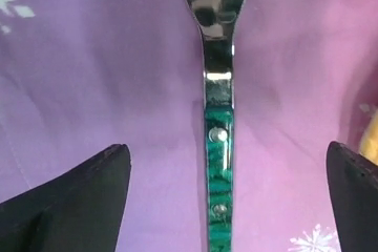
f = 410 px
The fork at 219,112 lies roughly 0.9 in from the fingertips.
